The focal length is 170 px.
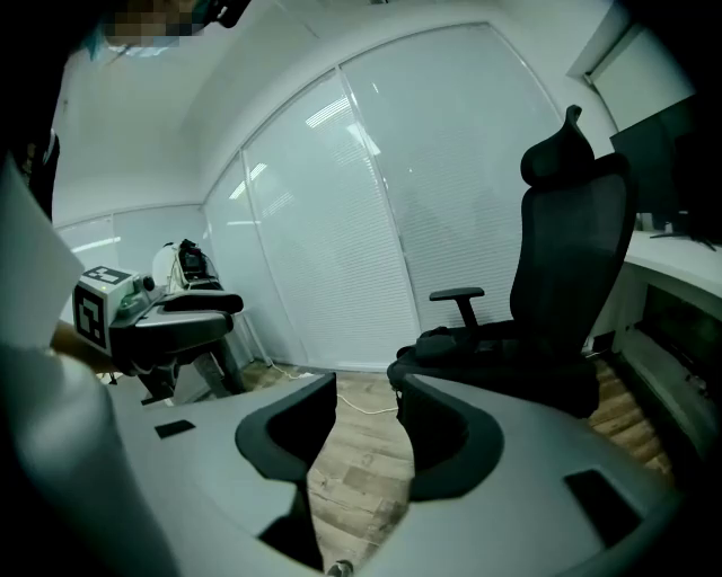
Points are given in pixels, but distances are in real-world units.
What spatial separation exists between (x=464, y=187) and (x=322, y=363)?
1.746 metres

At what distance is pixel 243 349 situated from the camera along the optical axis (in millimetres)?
1997

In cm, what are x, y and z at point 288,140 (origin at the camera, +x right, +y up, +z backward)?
(-59.9, 118.2, -102.5)

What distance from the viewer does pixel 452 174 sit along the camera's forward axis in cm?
74.4

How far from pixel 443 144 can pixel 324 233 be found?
91.4 cm

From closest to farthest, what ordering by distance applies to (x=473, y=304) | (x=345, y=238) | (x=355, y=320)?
1. (x=473, y=304)
2. (x=345, y=238)
3. (x=355, y=320)

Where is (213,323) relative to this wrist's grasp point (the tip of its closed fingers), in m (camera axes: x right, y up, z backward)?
(-0.135, 0.021, -0.022)

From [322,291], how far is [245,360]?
1.783 m

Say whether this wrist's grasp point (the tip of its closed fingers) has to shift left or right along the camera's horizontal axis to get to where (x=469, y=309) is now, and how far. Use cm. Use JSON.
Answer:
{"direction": "right", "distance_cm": 50.6}

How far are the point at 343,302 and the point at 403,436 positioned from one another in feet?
3.039

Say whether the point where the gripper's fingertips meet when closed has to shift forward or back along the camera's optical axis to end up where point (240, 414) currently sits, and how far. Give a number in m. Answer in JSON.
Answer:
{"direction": "back", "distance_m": 0.058}

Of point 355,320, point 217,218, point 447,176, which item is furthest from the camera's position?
point 217,218

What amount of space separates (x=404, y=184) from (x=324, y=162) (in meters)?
0.574

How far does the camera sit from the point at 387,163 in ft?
2.793

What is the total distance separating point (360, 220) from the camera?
3.316ft

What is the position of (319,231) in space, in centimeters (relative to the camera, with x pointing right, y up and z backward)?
(-30.9, 40.7, -113.8)

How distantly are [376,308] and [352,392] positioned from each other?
2.187 feet

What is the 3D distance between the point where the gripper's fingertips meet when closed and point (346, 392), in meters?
1.294

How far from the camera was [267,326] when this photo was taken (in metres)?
1.733

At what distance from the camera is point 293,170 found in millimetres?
1079

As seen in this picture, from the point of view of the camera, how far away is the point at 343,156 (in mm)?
923

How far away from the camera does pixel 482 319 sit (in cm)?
90.2

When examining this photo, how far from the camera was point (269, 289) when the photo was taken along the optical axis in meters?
1.537

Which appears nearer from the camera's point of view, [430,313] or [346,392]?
[430,313]

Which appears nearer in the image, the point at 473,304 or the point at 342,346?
the point at 473,304

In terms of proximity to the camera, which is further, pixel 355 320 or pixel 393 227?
pixel 355 320

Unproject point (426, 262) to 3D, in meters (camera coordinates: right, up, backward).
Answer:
(0.360, 0.159, -0.939)
